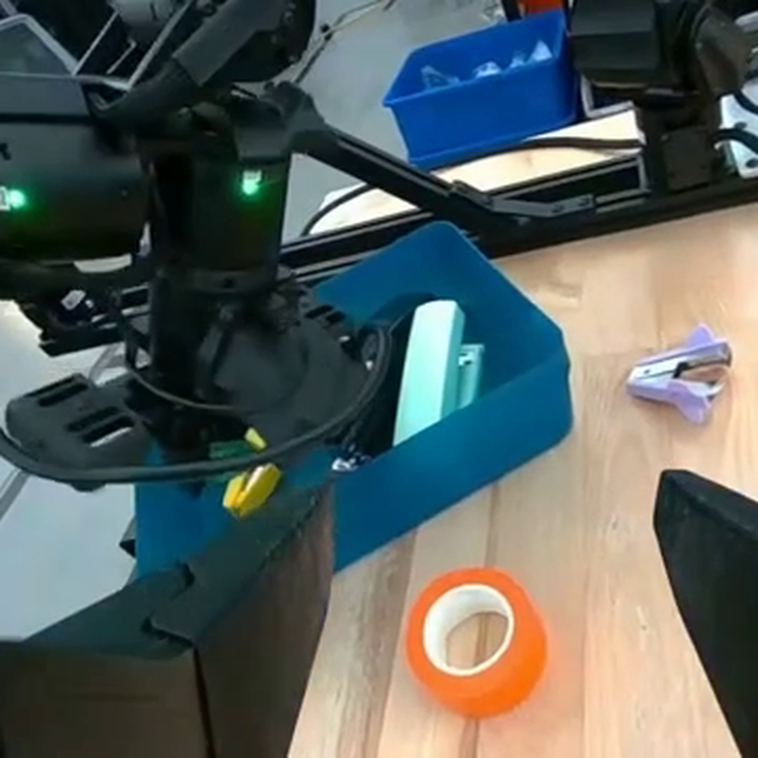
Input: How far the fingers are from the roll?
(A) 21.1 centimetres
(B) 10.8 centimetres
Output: (A)
